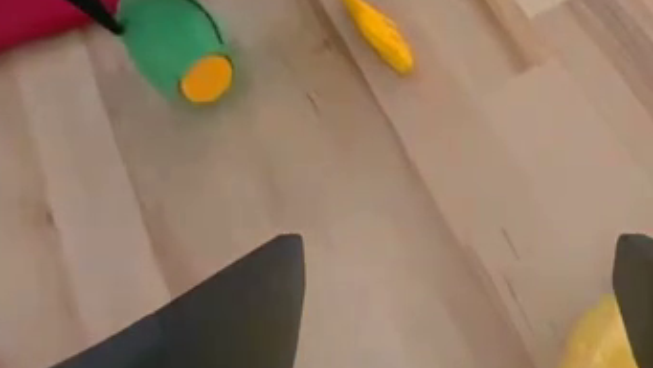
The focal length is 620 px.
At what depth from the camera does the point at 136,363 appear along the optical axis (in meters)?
0.065

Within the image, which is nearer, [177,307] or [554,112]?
[177,307]

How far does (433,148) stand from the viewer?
313mm

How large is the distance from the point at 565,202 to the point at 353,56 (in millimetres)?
140

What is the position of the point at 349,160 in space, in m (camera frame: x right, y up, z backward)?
(0.013, 0.013, -0.324)

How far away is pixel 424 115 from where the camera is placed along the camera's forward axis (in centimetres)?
32.1

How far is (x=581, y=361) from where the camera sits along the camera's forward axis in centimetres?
23.0

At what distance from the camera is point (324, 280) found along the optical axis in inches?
12.08

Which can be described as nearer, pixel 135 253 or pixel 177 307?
pixel 177 307

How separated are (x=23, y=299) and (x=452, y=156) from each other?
0.772 ft

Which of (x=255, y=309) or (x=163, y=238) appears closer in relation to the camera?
(x=255, y=309)

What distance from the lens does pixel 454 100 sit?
0.319m

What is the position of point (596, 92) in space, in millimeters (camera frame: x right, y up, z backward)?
(138, 46, -298)

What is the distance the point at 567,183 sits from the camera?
28.8 cm

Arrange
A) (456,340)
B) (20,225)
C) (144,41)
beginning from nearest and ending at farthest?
1. (456,340)
2. (144,41)
3. (20,225)

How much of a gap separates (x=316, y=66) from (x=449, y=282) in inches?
5.56

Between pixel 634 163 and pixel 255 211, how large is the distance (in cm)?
19.1

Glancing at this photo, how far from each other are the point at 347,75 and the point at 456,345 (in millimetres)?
154

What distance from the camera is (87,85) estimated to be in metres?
0.386

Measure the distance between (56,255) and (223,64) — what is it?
0.135 m

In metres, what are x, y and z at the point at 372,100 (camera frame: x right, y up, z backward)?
(0.025, 0.045, -0.332)

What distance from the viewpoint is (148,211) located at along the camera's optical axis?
0.346m

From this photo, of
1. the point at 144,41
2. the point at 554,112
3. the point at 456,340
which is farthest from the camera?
the point at 144,41
